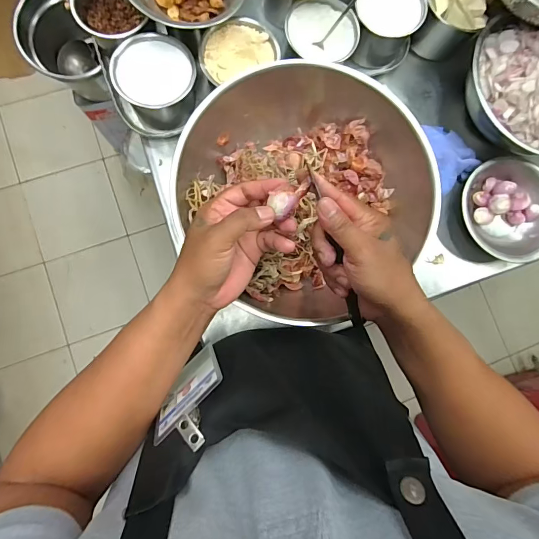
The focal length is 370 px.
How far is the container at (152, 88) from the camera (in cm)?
49.9
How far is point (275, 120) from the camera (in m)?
0.429
